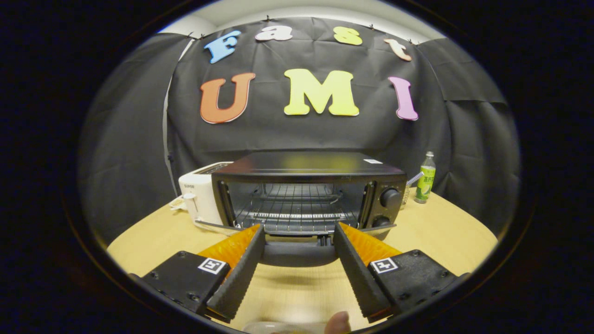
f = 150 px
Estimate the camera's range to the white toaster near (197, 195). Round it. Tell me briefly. The camera is 10 inches from the white toaster near (197, 195).
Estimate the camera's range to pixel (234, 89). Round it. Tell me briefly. The camera is 23 inches from pixel (234, 89).
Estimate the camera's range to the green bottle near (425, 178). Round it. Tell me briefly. The camera is 15 inches from the green bottle near (425, 178).
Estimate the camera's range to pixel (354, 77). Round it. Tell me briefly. The camera is 24 inches from pixel (354, 77).
